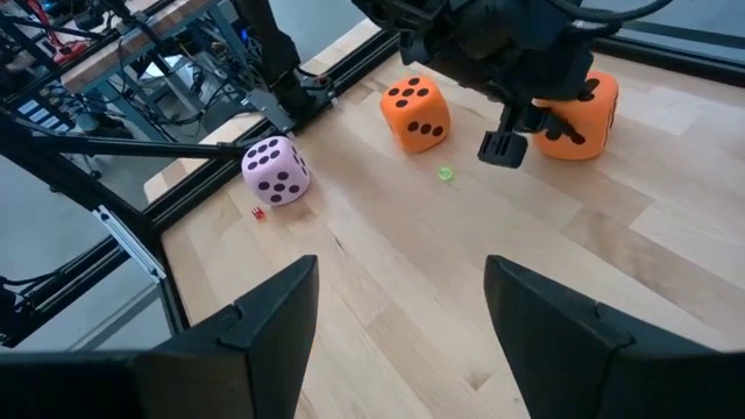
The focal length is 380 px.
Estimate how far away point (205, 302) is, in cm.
54.4
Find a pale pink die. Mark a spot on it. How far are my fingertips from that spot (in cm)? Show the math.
Where the fingertips would meet: at (407, 272), depth ≈ 10.9 cm
Pale pink die: at (272, 164), depth ≈ 55.0 cm
Forward = object depth − fingertip depth = 55.0 − 10.9 = 44.1 cm
Right of the fingertips ≈ -15.3 cm
Down from the fingertips ≈ -8.1 cm
Straight-line distance = √(forward² + right² + down²) = √(44.1² + (-15.3)² + (-8.1)²) = 47.4 cm
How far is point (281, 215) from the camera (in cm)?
59.7
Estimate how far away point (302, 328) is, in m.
0.088
